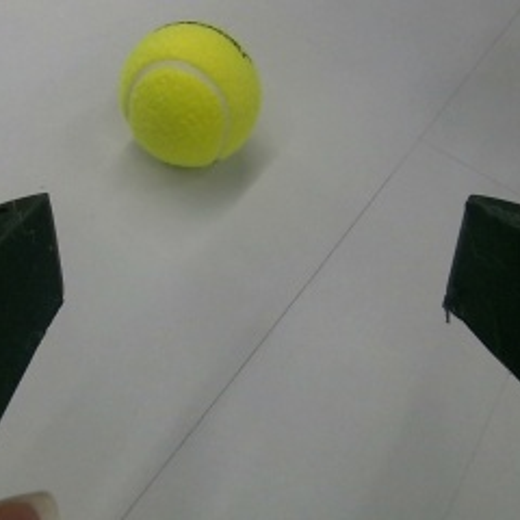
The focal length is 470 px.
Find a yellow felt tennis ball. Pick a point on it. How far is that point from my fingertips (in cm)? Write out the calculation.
Where the fingertips would meet: at (246, 239), depth ≈ 10.8 cm
Yellow felt tennis ball: at (189, 79), depth ≈ 19.7 cm
Ahead = object depth - fingertip depth = 19.7 - 10.8 = 8.9 cm
Right of the fingertips ≈ -2.0 cm
Down from the fingertips ≈ -7.1 cm
Straight-line distance = sqrt(ahead^2 + right^2 + down^2) = sqrt(8.9^2 + (-2.0)^2 + (-7.1)^2) = 11.6 cm
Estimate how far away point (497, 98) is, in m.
0.297
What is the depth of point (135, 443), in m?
0.175
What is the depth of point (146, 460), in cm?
17.2
